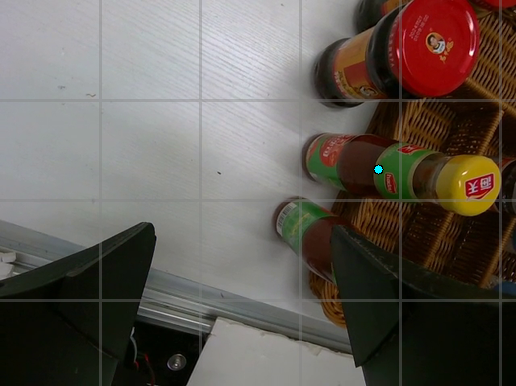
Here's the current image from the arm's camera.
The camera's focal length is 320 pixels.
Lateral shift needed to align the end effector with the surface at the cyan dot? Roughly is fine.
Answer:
Looks like 9 cm to the right.
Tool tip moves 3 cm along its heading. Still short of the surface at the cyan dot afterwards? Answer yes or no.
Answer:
yes
